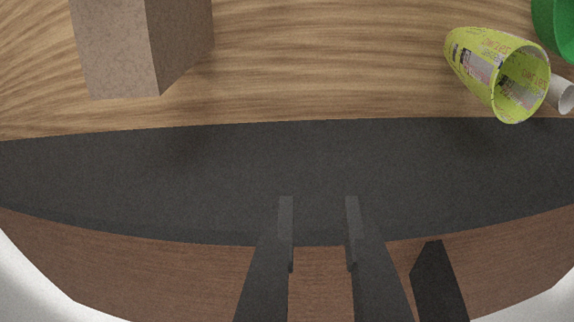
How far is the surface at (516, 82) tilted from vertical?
About 4°.
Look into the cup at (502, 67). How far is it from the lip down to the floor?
About 111 millimetres.
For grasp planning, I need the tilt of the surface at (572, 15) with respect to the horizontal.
About 0°.
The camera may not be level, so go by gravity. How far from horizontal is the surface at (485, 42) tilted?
About 87°.
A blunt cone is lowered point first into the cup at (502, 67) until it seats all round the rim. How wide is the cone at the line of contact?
About 71 millimetres.
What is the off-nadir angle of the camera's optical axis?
About 38°.
